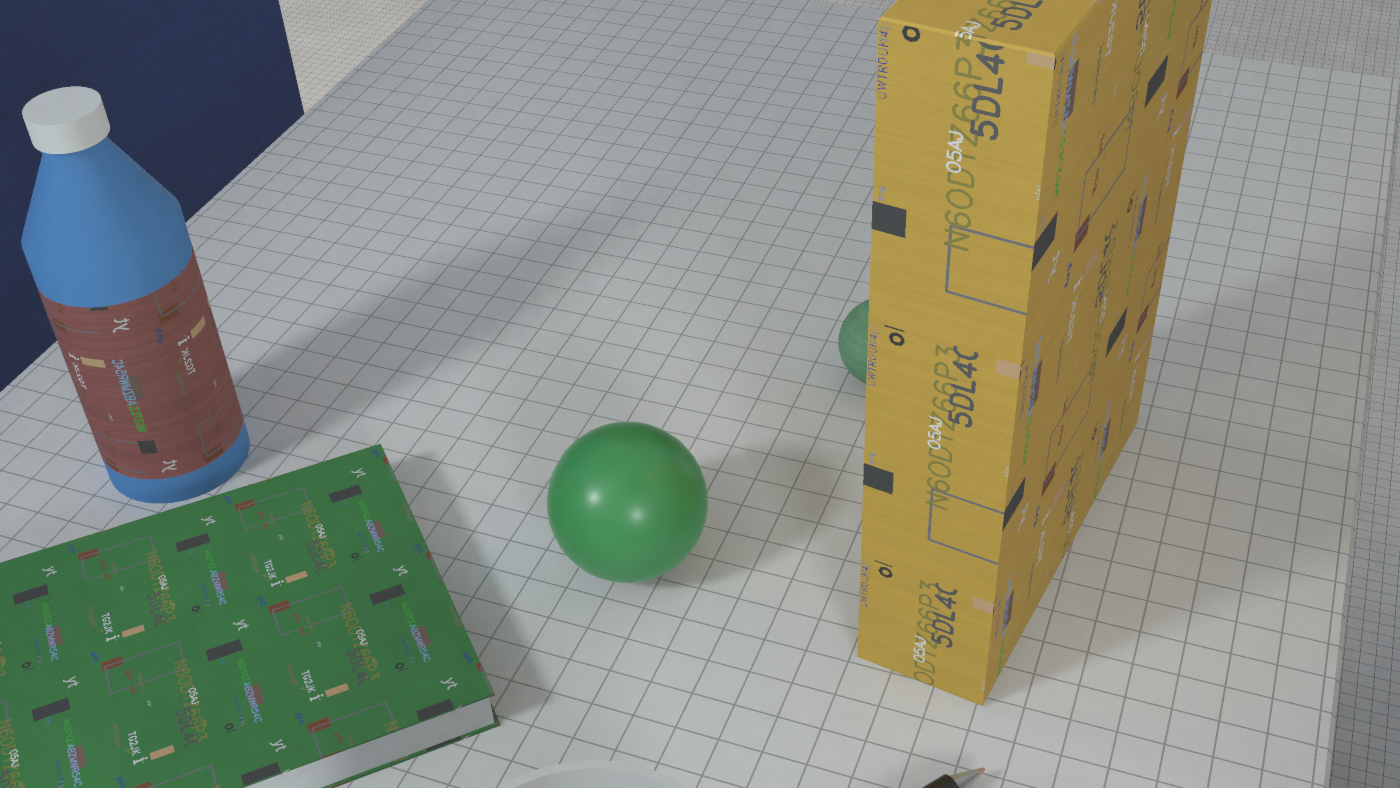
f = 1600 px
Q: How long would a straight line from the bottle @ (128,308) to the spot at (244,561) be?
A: 0.114 m
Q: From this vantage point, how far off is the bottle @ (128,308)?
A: 0.657 m
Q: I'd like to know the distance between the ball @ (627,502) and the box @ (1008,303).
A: 0.196 m
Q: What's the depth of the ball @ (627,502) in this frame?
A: 0.630 m
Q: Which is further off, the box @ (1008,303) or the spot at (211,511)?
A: the spot at (211,511)
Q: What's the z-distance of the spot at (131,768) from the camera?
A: 0.587 m
